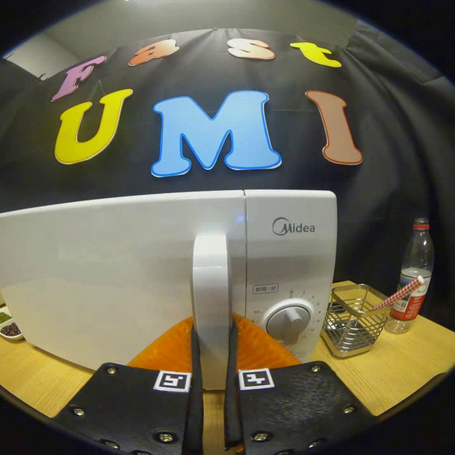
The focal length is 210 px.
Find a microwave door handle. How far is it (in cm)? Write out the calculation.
Location: (211, 297)
Endpoints: (192, 312), (231, 310)
Size in pixels = √((231 − 192)² + (312 − 310)²) = 39 px
Actual size ≈ 2.2 cm
Distance from the camera = focal length × actual size ÷ size in pixels = 210 × 2.2 ÷ 39 = 11.8 cm
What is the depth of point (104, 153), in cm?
48.4
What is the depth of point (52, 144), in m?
0.488
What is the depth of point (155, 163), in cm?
47.5
